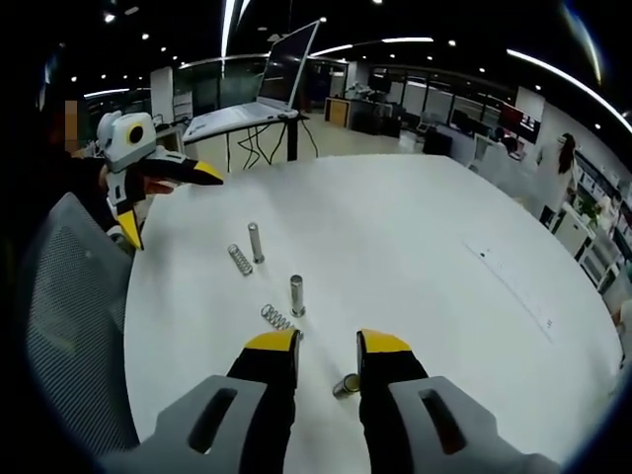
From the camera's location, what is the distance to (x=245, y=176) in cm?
47.8

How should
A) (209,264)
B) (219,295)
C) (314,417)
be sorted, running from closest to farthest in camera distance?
1. (314,417)
2. (219,295)
3. (209,264)

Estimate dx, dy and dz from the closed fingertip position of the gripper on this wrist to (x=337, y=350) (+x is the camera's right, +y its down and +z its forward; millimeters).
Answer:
(9, 49, 67)

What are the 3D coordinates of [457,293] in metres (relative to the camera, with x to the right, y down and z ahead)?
(0.195, 0.076, 0.253)

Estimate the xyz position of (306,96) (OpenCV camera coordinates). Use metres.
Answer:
(-0.497, -4.133, 4.888)

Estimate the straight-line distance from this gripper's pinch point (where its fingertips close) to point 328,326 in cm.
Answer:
9.2

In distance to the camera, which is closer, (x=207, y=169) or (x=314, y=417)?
(x=314, y=417)

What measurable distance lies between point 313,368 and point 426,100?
6.037 meters

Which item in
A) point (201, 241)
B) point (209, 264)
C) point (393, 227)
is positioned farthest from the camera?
point (393, 227)

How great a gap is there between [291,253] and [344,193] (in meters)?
0.210

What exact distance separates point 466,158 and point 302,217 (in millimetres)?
4263

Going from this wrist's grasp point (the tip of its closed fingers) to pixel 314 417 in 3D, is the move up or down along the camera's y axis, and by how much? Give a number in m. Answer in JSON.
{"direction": "down", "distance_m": 0.095}

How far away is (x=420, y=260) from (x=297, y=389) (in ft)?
0.822

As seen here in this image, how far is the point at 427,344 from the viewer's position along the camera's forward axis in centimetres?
19.8

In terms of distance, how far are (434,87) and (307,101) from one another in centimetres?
351.7

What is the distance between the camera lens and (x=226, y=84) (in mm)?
3837

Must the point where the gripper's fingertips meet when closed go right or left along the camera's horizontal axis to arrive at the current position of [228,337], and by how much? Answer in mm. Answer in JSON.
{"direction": "left", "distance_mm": 105}

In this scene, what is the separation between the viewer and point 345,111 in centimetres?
426.9

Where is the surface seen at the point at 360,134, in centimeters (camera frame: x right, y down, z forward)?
(81.1, -235.6, 413.4)

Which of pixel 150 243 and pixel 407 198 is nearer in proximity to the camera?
pixel 150 243

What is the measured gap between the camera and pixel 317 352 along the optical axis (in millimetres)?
190

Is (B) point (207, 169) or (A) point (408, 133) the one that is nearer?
(B) point (207, 169)

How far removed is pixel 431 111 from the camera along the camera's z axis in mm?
4073

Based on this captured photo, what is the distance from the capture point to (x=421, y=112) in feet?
14.129

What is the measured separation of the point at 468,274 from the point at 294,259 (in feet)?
0.923

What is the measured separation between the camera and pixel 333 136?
3.714m

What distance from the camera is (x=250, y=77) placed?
397.4cm
